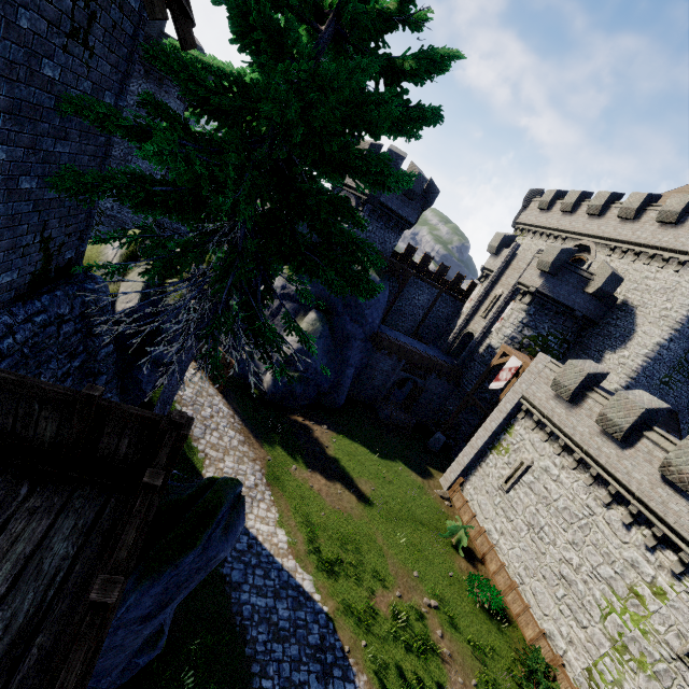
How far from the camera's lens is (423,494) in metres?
21.4

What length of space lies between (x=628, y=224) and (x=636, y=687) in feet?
88.1

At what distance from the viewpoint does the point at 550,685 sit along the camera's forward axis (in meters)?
13.0

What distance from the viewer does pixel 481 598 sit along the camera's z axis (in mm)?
16281

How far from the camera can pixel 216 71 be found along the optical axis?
344 inches

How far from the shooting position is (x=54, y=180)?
4441mm

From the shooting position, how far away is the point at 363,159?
15.5ft

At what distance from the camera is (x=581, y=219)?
95.7 ft

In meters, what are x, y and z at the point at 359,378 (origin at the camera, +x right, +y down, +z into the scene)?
(1.16, 2.71, 27.52)

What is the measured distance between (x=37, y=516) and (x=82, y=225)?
5855 millimetres

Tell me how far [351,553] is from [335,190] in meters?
25.2

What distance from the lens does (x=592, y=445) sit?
16047mm

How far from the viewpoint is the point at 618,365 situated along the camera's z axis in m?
22.6

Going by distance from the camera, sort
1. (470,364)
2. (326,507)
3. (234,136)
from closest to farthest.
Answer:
(234,136) → (326,507) → (470,364)

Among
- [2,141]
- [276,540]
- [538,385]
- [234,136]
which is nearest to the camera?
[2,141]

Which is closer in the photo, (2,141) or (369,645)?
(2,141)

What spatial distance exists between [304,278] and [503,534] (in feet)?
64.1

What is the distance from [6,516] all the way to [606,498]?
768 inches

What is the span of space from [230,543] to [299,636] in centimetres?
698

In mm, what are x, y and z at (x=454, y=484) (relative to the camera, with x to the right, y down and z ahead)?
(7247, 9227, 22625)

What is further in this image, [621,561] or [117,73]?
[621,561]

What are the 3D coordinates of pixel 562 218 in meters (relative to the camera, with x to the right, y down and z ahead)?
(19.68, -11.42, 31.09)

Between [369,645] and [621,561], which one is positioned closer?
[369,645]
